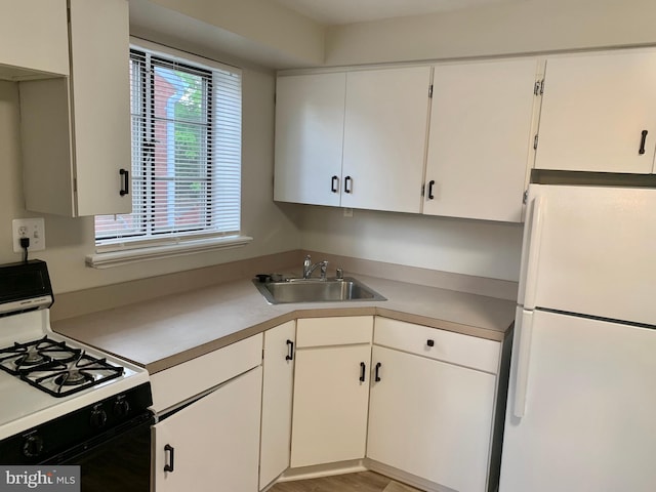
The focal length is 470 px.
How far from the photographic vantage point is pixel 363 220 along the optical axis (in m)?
3.00

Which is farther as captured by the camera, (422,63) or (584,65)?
(422,63)

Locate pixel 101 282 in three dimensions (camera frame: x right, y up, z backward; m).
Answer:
(-0.97, -0.16, -2.03)

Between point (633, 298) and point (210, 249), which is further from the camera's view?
point (210, 249)

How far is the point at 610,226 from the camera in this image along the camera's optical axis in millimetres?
1745

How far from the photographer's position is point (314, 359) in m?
2.27

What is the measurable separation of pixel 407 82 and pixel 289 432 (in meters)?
1.86

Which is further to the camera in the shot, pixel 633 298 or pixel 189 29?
pixel 189 29

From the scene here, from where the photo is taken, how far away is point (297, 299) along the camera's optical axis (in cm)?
279

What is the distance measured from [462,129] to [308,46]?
96 centimetres

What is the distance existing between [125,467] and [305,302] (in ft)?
3.58

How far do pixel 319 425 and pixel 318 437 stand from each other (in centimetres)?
6

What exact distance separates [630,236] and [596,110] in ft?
2.06

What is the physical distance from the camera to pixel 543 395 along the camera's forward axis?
1.92 metres

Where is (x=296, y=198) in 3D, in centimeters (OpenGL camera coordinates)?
(-19, 29, -290)

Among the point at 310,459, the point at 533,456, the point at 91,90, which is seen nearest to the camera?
the point at 91,90

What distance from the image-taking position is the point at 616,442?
5.95ft

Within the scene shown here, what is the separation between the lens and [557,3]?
6.81 feet

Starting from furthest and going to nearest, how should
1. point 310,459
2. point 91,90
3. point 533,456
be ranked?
1. point 310,459
2. point 533,456
3. point 91,90

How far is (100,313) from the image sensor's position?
2006 mm

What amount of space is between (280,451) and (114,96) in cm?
170

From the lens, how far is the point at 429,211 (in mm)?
2473

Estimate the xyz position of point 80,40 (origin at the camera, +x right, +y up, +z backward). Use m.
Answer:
(-0.82, 0.68, -1.55)
